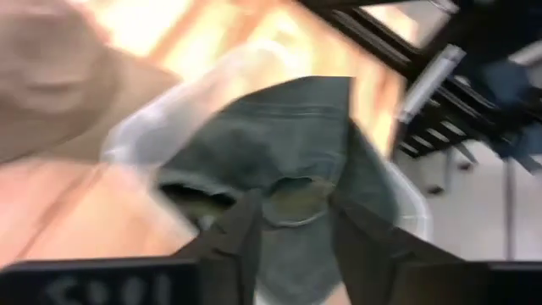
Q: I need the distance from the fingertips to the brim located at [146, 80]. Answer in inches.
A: Roughly 11.1 in.
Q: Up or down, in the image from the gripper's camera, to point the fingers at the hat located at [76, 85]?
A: Up.
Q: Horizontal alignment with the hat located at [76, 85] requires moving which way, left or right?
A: Left.
